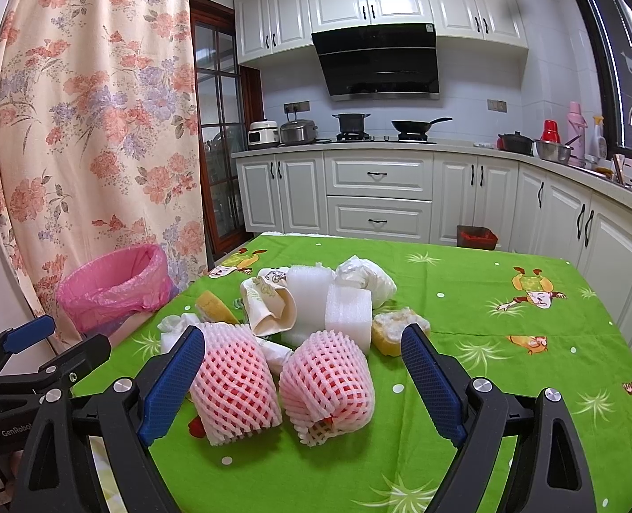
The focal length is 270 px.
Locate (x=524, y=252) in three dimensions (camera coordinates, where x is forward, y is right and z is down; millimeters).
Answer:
(1239, 1202, -25)

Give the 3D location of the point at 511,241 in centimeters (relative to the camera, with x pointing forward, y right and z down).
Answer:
(146.0, 128.6, -10.0)

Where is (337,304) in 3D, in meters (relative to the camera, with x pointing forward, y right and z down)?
(0.298, 0.024, 0.053)

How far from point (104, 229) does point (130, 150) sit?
0.735ft

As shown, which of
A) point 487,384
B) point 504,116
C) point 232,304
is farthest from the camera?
point 504,116

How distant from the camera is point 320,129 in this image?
7.320 ft

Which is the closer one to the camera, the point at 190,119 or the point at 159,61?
the point at 159,61

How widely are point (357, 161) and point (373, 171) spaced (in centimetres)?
12.0

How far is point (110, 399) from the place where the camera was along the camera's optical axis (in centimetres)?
5.9

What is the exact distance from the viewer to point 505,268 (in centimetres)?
45.1

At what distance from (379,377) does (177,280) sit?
73.0 cm

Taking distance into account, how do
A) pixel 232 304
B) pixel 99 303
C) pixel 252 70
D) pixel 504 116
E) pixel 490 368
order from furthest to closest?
pixel 252 70
pixel 504 116
pixel 232 304
pixel 99 303
pixel 490 368

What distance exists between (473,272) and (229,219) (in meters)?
2.271

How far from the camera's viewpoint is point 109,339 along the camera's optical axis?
332 millimetres

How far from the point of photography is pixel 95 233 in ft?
1.743

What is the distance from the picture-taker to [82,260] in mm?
499

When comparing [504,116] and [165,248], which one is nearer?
[165,248]

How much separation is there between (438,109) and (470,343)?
6.947 feet

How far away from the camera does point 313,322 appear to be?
32.5 centimetres

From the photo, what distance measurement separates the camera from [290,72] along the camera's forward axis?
6.887 ft

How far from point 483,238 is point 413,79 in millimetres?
1263

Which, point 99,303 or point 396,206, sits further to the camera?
point 396,206

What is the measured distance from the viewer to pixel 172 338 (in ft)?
0.890
